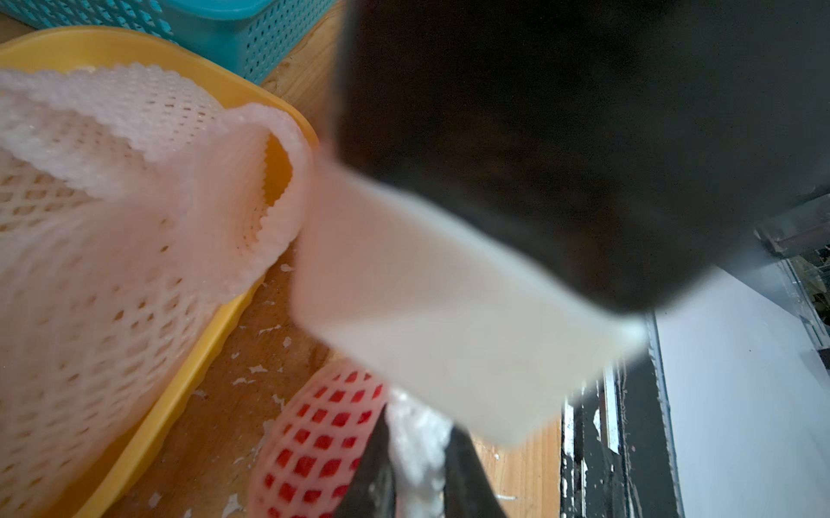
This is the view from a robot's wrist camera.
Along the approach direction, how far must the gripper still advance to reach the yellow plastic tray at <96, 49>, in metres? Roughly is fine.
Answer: approximately 0.14 m
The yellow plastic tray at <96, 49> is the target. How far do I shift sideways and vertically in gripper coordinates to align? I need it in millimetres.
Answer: left: 194 mm, up: 110 mm
